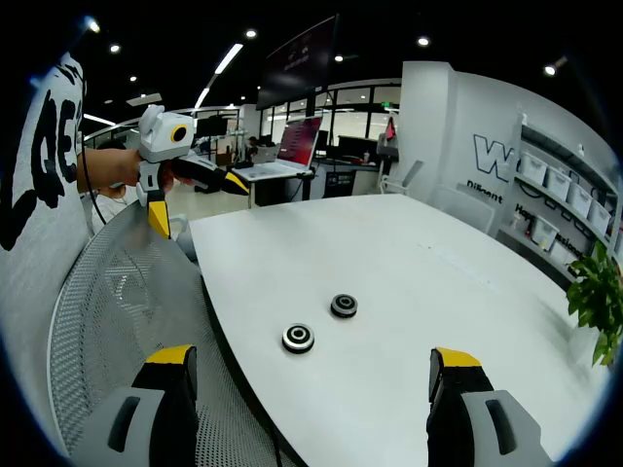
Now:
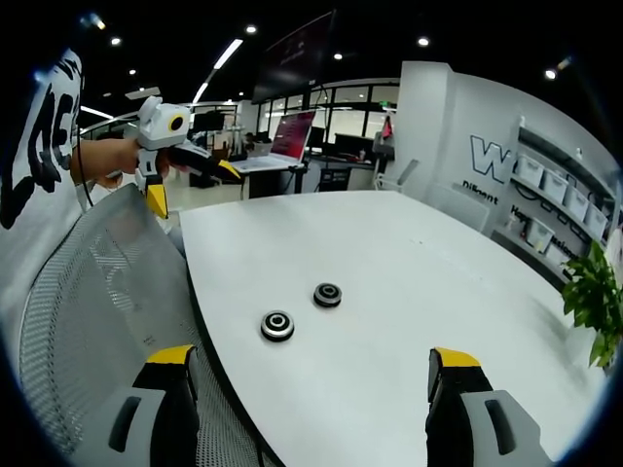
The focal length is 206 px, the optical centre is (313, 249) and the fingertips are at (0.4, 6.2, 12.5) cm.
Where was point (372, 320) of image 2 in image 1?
[386, 329]
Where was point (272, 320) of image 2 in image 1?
[293, 333]
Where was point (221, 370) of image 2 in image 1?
[243, 380]
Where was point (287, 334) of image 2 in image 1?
[308, 346]
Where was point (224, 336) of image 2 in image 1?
[246, 348]
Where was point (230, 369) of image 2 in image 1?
[252, 380]
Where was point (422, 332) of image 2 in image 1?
[433, 337]
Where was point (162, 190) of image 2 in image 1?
[163, 206]
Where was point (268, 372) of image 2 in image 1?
[291, 382]
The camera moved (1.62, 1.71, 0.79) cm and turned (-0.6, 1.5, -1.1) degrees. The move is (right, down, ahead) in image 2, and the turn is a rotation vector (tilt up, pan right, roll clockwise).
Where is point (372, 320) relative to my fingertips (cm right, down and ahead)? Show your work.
Same point in image 1: (386, 329)
Lens distortion: small
Corrected for the turn = (386, 329) rotated by (0.6, -1.5, 1.1) degrees = (378, 327)
Parallax in y = 327 - 320 = 7 px, too small to triangulate
Estimated depth: about 29.3 cm
Right of the camera: about 9.1 cm
Down from the camera: about 10.8 cm
From the fingertips = (right, down, depth) - fingertips = (9.1, 10.8, 29.3) - (0.4, 6.2, 12.5) = (8.7, 4.6, 16.8) cm
Between the fingers? no
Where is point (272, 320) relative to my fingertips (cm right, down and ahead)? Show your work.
Same point in image 1: (293, 333)
Lens distortion: too large to triangulate
Estimated depth: about 24.8 cm
Right of the camera: about -5.2 cm
Down from the camera: about 9.0 cm
From the fingertips = (right, down, depth) - fingertips = (-5.2, 9.0, 24.8) - (0.4, 6.2, 12.5) = (-5.6, 2.8, 12.3) cm
Between the fingers? no
